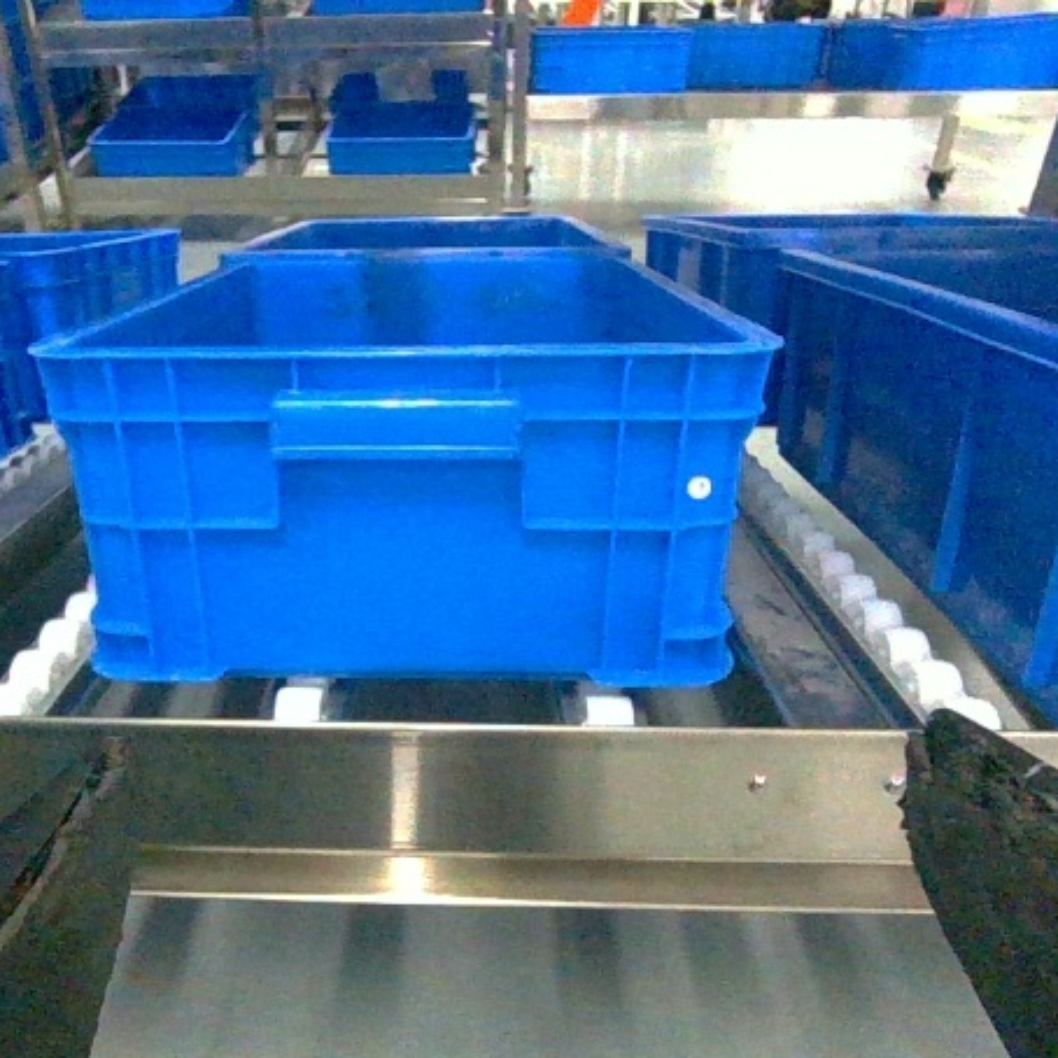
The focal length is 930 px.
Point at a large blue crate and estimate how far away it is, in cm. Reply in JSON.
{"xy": [464, 467], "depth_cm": 39.9}
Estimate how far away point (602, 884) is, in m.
0.413
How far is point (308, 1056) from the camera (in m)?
0.618
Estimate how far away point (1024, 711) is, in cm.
45.6
